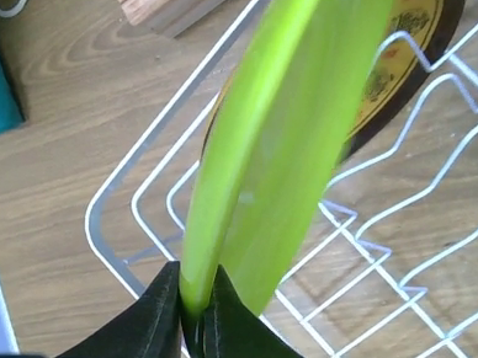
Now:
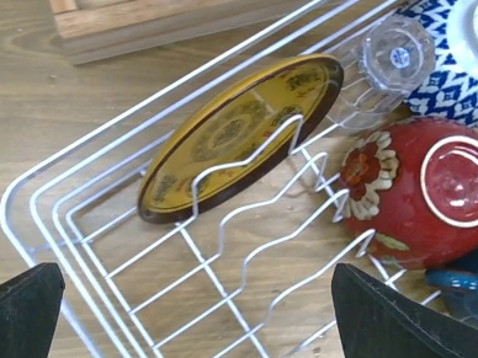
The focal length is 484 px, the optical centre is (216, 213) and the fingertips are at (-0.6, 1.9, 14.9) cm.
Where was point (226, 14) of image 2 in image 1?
out of view
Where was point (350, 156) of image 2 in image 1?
out of view
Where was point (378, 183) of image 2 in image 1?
out of view
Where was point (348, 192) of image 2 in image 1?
out of view
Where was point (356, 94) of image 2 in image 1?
out of view
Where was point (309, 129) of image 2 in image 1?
[448, 32]
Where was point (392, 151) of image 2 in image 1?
out of view
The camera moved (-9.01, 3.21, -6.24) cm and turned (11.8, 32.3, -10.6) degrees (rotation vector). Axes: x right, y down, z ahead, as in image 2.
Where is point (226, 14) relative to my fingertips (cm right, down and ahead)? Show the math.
Match in image 1: out of view, so can't triangulate
Depth by eye ~ 34.4 cm
Right of the camera ~ 0.7 cm
Down from the camera ~ -14.3 cm
From the fingertips = (right, down, depth) - fingertips = (0.7, -14.3, 34.4) - (-0.6, 1.9, 14.9) = (1.3, -16.2, 19.5) cm
Between the fingers? no
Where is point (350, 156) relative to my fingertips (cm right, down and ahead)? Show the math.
Match in image 1: out of view, so can't triangulate
Depth by eye ~ 35.1 cm
Right of the camera = (x - centre x) * depth / focal length = (350 - 216) * 35.1 / 484 = 9.7 cm
Down from the camera = (y - centre y) * depth / focal length = (156 - 213) * 35.1 / 484 = -4.1 cm
From the fingertips = (right, down, depth) - fingertips = (9.7, -4.1, 35.1) - (-0.6, 1.9, 14.9) = (10.3, -6.0, 20.2) cm
Between the fingers? no
